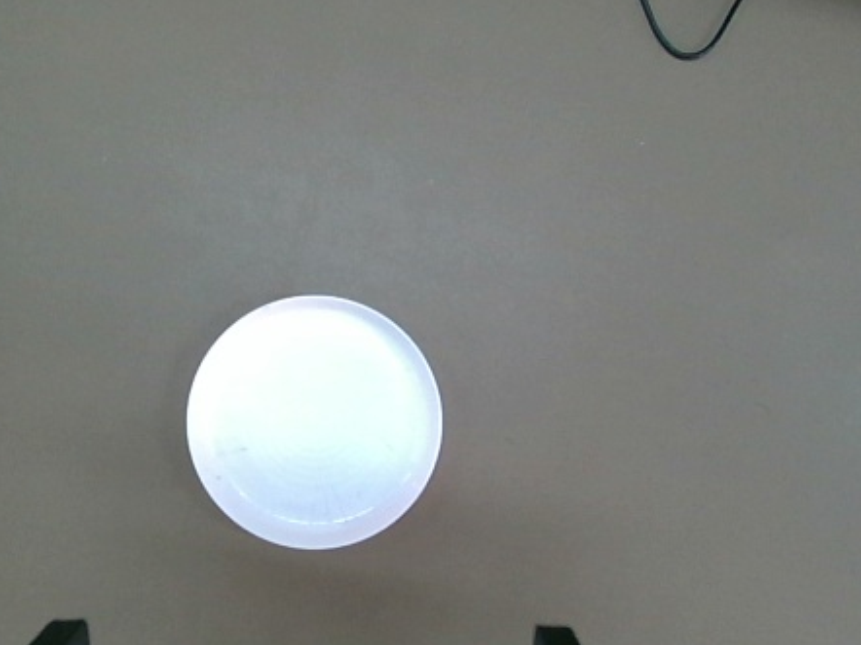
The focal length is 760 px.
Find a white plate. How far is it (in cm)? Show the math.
Position in the image: (314, 406)
Edges: (187, 422), (441, 422)
Size in the image = 441 - 187 = 254 px
True size ~ 18.6 cm
Depth = focal length * true size / size in the image = 760 * 18.6 / 254 = 55.7 cm
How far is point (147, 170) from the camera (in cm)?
55.7
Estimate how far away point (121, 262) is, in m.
0.560
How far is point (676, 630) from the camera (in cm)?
58.1
